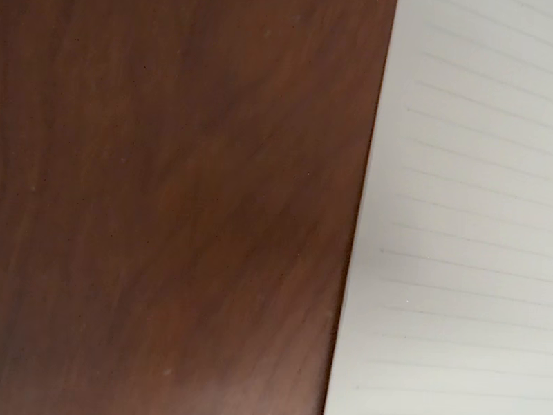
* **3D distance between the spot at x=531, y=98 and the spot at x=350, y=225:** 0.073 m
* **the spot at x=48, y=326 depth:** 0.131 m
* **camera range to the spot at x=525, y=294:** 0.146 m
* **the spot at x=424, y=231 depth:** 0.140 m
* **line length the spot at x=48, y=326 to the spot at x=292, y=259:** 0.061 m
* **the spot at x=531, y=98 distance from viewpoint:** 0.140 m
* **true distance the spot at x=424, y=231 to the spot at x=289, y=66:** 0.060 m
